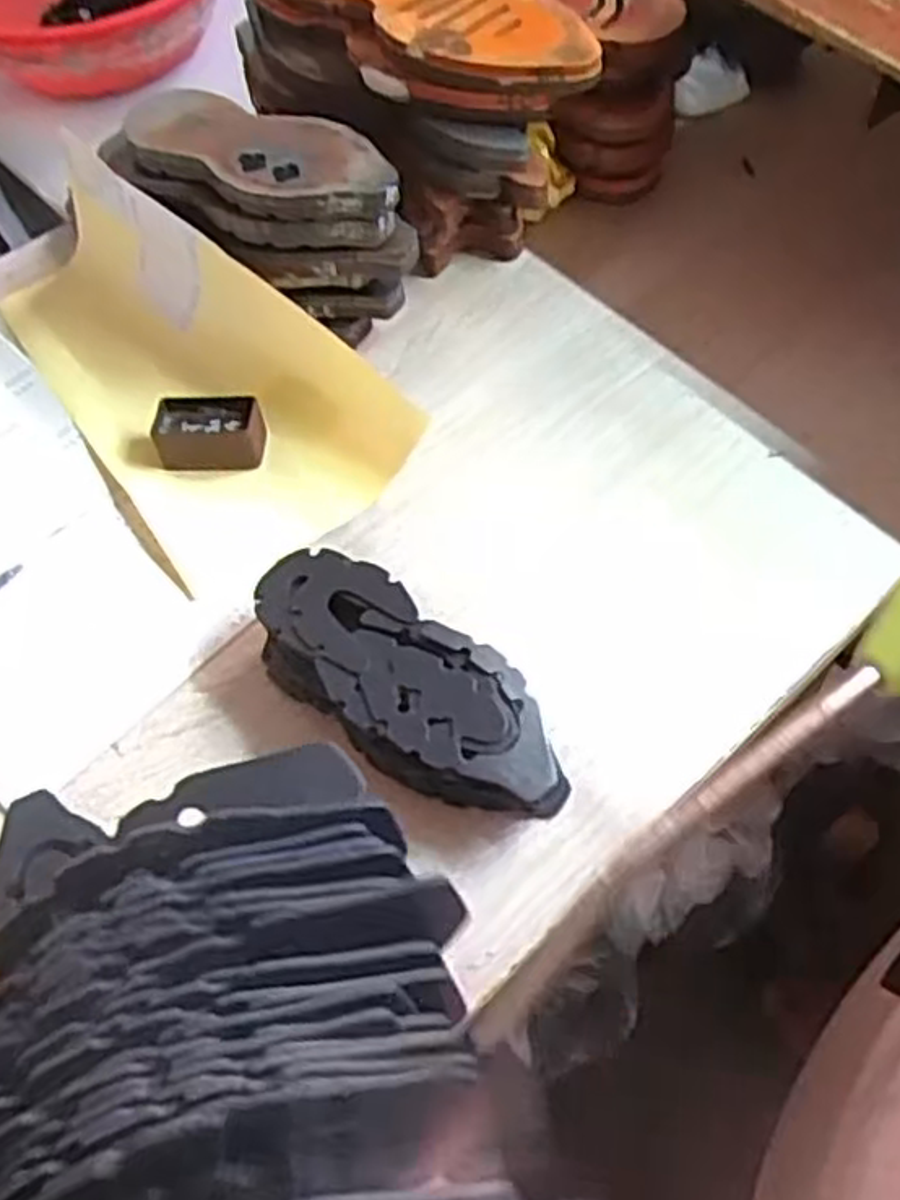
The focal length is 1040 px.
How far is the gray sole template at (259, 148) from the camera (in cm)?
69.1
